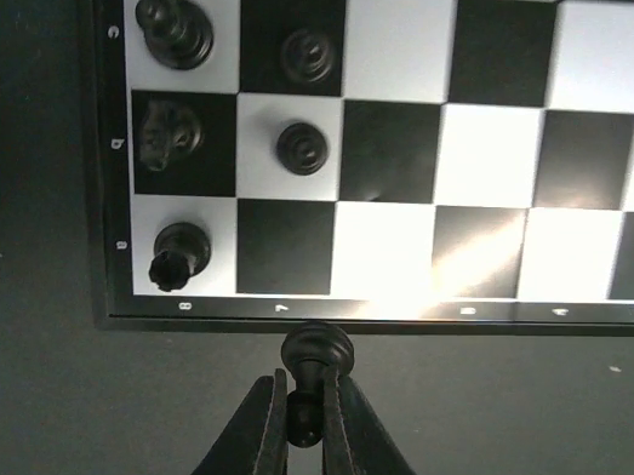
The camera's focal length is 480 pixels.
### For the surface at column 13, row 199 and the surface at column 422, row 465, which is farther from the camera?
The surface at column 422, row 465.

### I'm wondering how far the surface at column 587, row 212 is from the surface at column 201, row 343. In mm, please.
141 mm.

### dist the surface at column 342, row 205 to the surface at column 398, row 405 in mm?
86 mm.

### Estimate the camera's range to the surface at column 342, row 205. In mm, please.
151 mm.

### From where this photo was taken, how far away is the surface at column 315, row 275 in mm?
156 mm.

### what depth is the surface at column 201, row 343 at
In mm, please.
174 mm.

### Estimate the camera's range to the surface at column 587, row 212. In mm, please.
158 mm.

